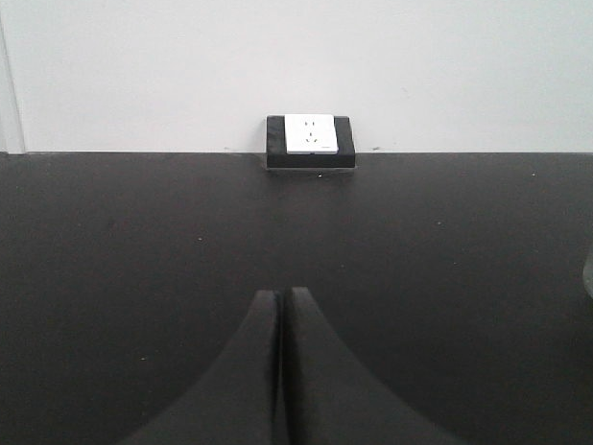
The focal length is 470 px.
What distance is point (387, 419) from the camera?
6.6 cm

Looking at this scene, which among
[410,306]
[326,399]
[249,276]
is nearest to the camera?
[326,399]

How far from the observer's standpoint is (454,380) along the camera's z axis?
34.6 centimetres

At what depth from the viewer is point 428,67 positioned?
80.1 centimetres

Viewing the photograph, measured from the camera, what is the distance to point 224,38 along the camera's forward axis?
75.4cm

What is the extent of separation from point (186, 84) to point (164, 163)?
139mm

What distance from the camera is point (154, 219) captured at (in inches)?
22.62

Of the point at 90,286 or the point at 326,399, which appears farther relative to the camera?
the point at 90,286

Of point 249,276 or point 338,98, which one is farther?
point 338,98

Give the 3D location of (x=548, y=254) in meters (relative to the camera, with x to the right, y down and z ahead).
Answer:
(0.271, 0.034, 0.526)

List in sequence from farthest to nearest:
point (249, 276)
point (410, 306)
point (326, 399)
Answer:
point (249, 276) → point (410, 306) → point (326, 399)

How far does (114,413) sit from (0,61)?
0.675 m

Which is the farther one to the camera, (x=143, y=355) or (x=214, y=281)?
(x=214, y=281)

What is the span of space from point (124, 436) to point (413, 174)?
0.583m

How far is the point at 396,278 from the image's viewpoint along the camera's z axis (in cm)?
46.9

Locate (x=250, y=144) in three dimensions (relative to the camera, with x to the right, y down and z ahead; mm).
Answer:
(-81, -139, 832)

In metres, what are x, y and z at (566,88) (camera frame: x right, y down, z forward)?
(0.469, -0.234, 0.837)

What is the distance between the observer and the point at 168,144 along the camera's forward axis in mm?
819

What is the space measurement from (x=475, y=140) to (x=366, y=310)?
0.563 m

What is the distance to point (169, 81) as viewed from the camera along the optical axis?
77.5cm

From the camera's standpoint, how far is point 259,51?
0.767m

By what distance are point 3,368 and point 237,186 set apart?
1.307ft

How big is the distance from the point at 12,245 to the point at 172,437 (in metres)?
0.525
